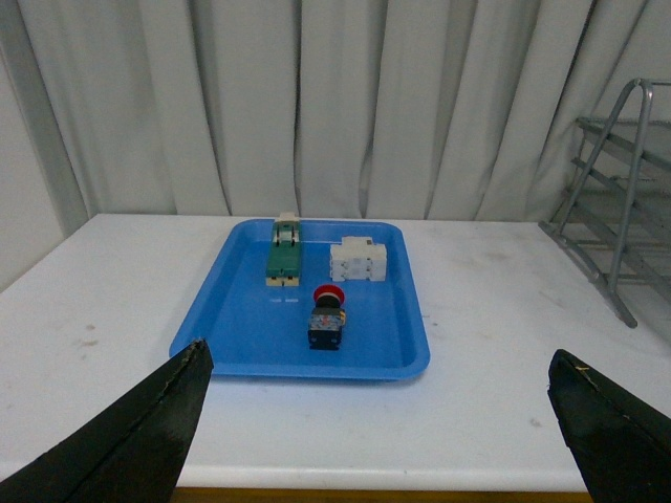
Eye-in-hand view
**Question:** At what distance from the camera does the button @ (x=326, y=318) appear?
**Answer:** Around 0.472m.

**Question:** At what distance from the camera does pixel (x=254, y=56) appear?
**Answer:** Around 0.589m.

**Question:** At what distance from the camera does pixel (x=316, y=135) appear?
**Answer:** Around 0.658m.

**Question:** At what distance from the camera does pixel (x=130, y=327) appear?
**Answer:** Around 0.498m.

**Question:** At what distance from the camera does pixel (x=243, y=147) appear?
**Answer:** Around 0.666m.

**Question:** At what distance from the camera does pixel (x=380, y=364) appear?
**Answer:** Around 0.453m.

